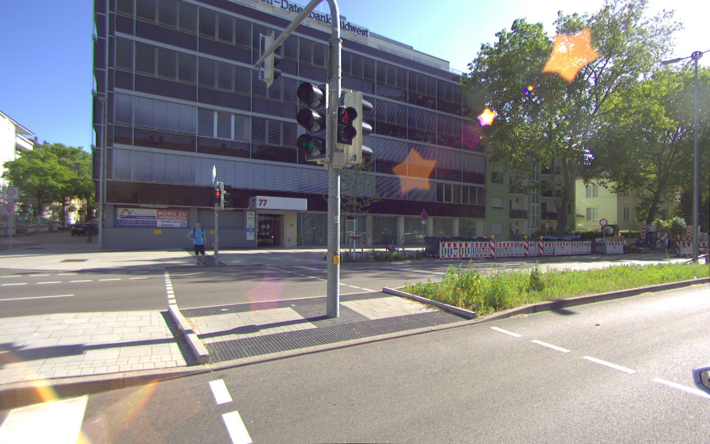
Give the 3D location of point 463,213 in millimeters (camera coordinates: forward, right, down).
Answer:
(38062, 11103, -1107)

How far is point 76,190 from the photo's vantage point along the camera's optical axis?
6170 cm

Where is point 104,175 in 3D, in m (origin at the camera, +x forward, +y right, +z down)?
(22.17, -15.44, -2.89)

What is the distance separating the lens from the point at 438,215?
36.8 meters

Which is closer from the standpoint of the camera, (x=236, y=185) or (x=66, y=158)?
(x=236, y=185)

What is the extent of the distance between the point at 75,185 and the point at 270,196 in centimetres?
4722

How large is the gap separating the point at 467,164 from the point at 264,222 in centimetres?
2134

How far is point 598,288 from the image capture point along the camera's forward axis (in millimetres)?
8282

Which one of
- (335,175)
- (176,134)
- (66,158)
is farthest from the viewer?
(66,158)

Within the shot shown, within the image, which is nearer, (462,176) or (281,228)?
(281,228)

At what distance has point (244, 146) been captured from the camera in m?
26.2

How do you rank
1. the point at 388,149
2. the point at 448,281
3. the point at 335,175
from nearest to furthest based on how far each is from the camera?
the point at 335,175, the point at 448,281, the point at 388,149

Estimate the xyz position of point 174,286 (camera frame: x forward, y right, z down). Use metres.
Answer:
(8.91, -4.48, 1.45)

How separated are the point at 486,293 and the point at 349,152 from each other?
11.8ft

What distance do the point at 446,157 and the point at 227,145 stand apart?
69.2 feet

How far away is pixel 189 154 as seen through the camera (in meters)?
24.1

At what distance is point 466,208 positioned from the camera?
1503 inches

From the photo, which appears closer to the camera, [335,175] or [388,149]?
[335,175]

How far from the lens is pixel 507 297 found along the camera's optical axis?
682cm

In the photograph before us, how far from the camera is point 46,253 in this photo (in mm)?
18183

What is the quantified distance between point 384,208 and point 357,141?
88.3ft

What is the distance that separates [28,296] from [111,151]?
17.4m

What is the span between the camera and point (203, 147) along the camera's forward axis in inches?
975
